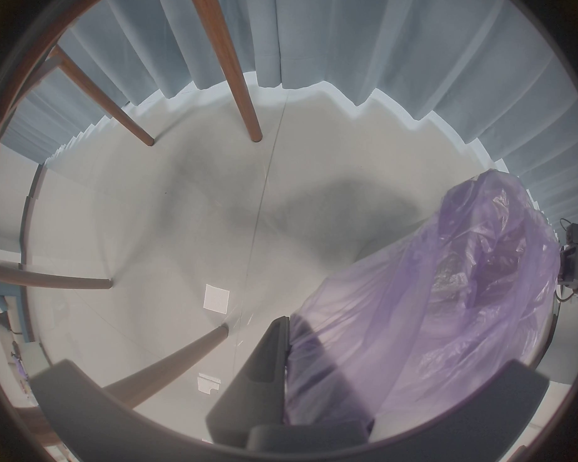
So how far is pixel x=292, y=235 from pixel x=250, y=139, in centimeters? Number only.
25.1
Find out if pixel x=292, y=235 is farther than 10 centimeters from the camera
Yes or no?
Yes.
Checking: how far is pixel x=333, y=271 from pixel x=350, y=251, in centimeters? Number only.
5.0
How far off is pixel x=209, y=185 from whoever took this picture, in centimeters? Number only.
32.9
Q: distance between pixel x=285, y=119 and pixel x=209, y=185, in centimeters? Number only.
24.2
Which would the camera see as farther away: pixel x=250, y=139 or pixel x=333, y=271?
pixel x=250, y=139
